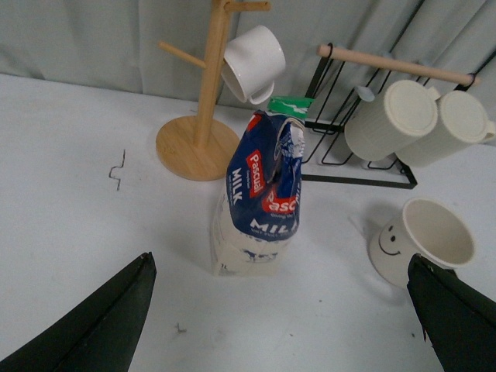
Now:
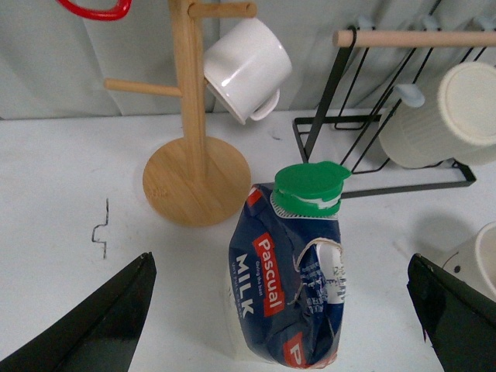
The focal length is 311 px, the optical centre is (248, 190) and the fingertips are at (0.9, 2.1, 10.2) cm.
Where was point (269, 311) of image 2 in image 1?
[253, 194]
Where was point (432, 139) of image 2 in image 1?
[379, 130]
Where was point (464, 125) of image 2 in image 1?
[401, 120]
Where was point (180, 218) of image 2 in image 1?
[183, 170]
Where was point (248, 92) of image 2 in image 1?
[253, 76]
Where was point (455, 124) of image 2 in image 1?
[394, 118]
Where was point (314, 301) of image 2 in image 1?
[286, 152]
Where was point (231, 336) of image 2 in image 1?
[216, 249]
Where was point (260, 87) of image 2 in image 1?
[261, 74]
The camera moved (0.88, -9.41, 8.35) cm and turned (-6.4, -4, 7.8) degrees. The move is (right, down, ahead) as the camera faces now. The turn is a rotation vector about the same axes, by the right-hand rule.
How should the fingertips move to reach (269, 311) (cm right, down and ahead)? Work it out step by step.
Match in image 1: (253, 194)
Lens distortion: small
Without the rotation = (253, 194) rotated by (6.4, 4, -7.8) degrees = (273, 157)
Disparity in y = 157 - 311 = -154 px
Pixels from centre = 157 - 190 = -33 px
Depth = (focal length * move down - pixels from centre * move ahead) / disparity = (311 * (-9.41) - (-33) * 8.35) / (-154) = (-2926.51 - (-275.55)) / (-154) = -2650.96 / (-154) = 17.2 cm
Right of the camera = (x - centre x) * depth / focal length = (269 - 248) * 17.2 / 311 = 1.2 cm
Down from the camera = (y - centre y) * depth / focal length = (311 - 190) * 17.2 / 311 = 6.7 cm
From the fingertips = (right, down, depth) - fingertips = (1.2, 6.7, 17.2) - (0.9, 2.1, 10.2) = (0.3, 4.6, 7.0) cm
If I closed now, would that point be between the fingertips? no
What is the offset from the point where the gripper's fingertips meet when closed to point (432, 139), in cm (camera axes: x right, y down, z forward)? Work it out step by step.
Match in image 1: (379, 130)
Lens distortion: small
Without the rotation = (379, 130) rotated by (6.4, 4, -7.8) degrees = (398, 70)
Disparity in y = 70 - 139 = -69 px
Pixels from centre = 70 - 190 = -120 px
Depth = (focal length * move down - pixels from centre * move ahead) / disparity = (311 * (-9.41) - (-120) * 8.35) / (-69) = (-2926.51 - (-1002)) / (-69) = -1924.51 / (-69) = 27.9 cm
Right of the camera ≈ 16.7 cm
Down from the camera ≈ -4.7 cm
From the fingertips = (right, down, depth) - fingertips = (16.7, -4.7, 27.9) - (0.9, 2.1, 10.2) = (15.8, -6.8, 17.7) cm
If I closed now, would that point be between the fingertips? no
